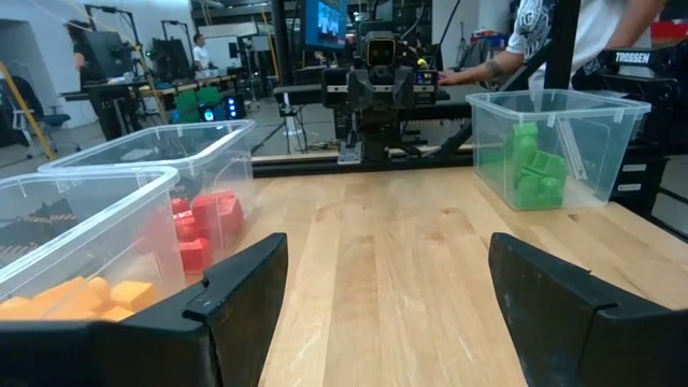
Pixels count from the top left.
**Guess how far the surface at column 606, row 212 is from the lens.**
I'd say 493 mm.

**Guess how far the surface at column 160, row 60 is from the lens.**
I'd say 3922 mm.

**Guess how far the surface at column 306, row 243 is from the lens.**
I'd say 471 mm.

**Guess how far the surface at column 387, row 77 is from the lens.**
I'd say 565 mm.

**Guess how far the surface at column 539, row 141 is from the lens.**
I'd say 477 mm.

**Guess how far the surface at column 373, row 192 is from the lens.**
I'd say 626 mm.

